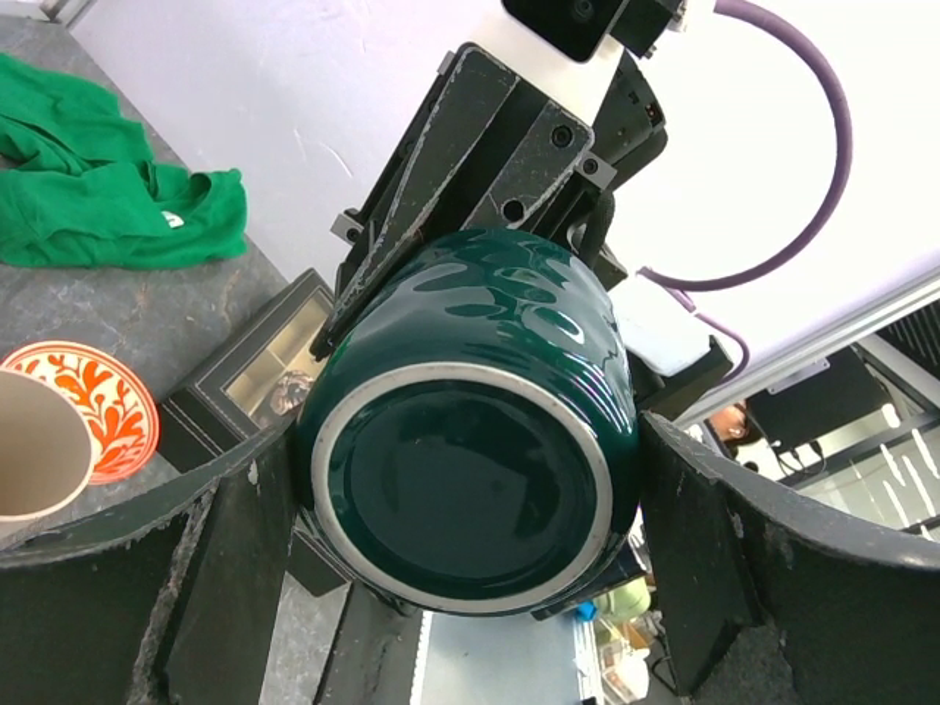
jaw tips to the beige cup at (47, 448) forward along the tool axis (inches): 4
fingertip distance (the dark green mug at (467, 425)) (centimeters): 3
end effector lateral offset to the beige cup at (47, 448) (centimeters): 25 left
